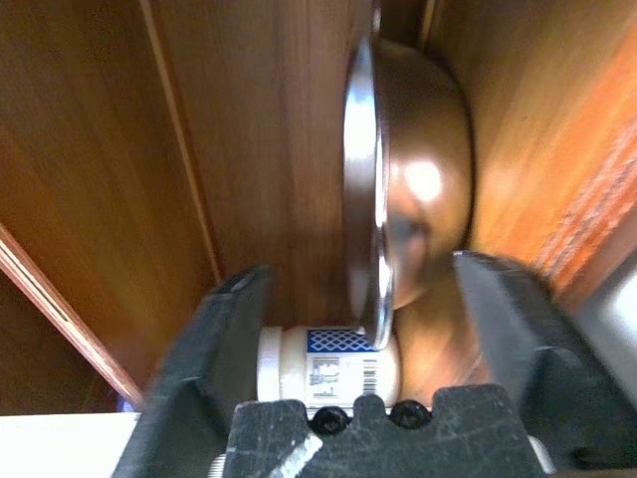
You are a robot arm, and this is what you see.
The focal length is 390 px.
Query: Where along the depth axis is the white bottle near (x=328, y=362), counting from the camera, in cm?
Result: roughly 26.7 centimeters
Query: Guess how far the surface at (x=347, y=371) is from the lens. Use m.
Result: roughly 0.264 meters
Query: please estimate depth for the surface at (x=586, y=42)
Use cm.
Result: roughly 7.7 centimeters
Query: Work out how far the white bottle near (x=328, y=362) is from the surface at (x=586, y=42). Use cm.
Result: roughly 23.1 centimeters
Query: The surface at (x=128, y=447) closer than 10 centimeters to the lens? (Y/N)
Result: Y
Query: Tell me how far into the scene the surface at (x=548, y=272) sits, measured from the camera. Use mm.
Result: roughly 90 millimeters
